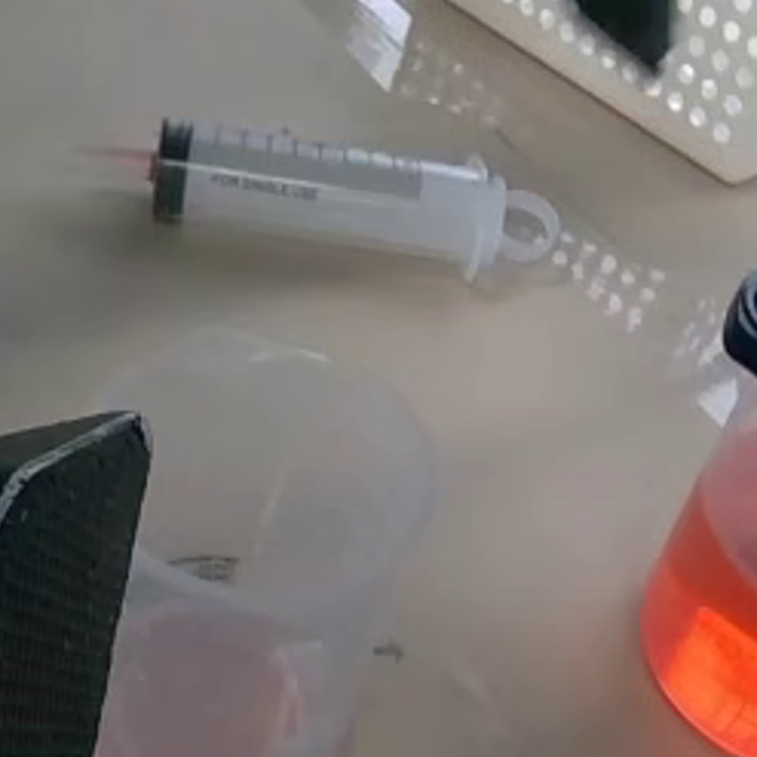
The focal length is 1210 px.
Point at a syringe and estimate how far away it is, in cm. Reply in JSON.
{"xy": [216, 173], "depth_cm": 40.4}
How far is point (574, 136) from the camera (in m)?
0.56
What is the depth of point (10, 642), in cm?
7.4
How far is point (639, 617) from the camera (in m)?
0.34
